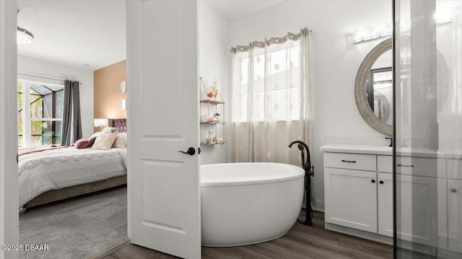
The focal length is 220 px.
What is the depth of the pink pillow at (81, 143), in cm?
432.0
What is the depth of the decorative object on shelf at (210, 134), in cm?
316.8
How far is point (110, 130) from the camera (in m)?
4.68
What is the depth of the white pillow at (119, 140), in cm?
443.0
